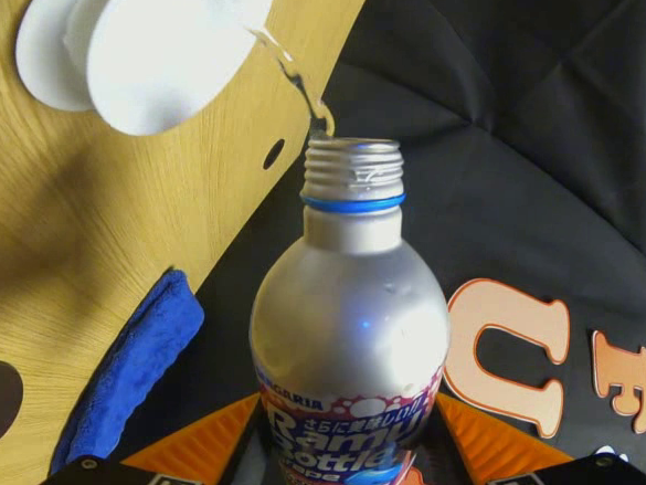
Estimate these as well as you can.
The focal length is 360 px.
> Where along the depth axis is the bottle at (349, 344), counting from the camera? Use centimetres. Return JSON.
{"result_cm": 8}
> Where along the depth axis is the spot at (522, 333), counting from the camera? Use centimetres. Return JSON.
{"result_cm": 57}
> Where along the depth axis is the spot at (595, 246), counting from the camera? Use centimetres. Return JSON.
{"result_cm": 69}
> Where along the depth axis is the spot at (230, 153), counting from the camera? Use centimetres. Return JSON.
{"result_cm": 38}
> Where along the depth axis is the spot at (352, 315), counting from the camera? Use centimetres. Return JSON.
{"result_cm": 8}
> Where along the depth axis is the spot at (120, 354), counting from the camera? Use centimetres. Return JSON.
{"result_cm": 30}
